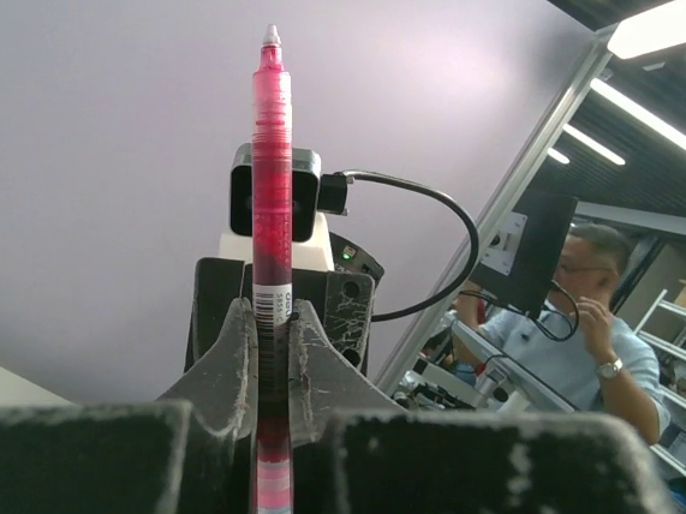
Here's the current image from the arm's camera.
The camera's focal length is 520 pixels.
### In terms of distance from the camera, by what margin does the point at (155, 322) exceed the pen at (272, 177)?
around 72.7cm

### distance from camera to the point at (231, 24)?
around 77.5cm

### In this picture, how far from the camera is the point at (358, 238)?
around 86.6cm

### How much distance separates the camera from the point at (59, 357)?
around 83.3cm

### Find the depth of the point at (275, 163).
around 12.0cm

